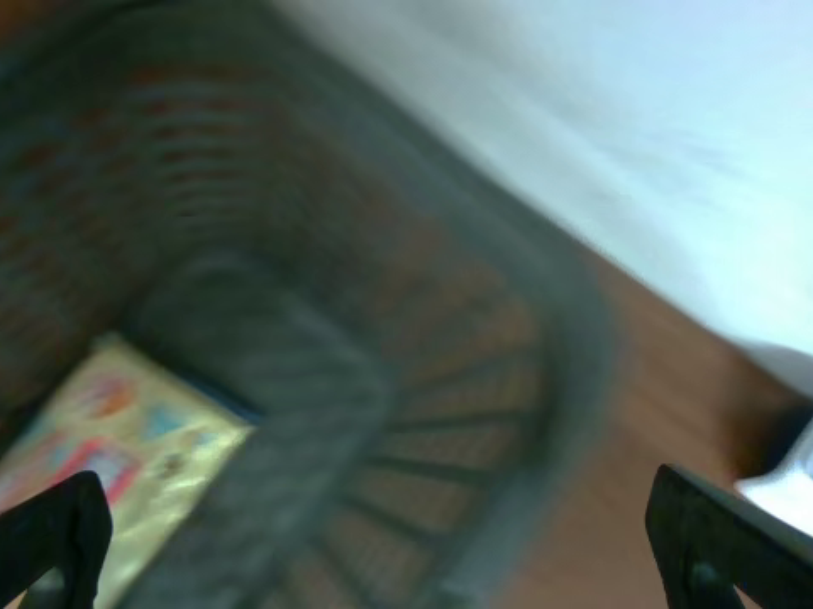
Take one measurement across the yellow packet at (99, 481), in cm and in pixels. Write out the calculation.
True size ≈ 12.4 cm
Opposite edges: (32, 428), (169, 537)
Apparent size = √((169 - 32)² + (537 - 428)²) = 175 px
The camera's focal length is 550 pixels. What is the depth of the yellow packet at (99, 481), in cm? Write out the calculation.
Depth = focal length · true size / apparent size = 550 · 12.4 / 175 = 39.0 cm
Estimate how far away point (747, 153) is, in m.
0.42
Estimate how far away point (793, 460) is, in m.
0.50
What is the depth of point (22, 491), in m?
0.37
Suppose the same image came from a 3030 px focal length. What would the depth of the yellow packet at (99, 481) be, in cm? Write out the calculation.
Depth = focal length · true size / apparent size = 3030 · 12.4 / 175 = 214.7 cm
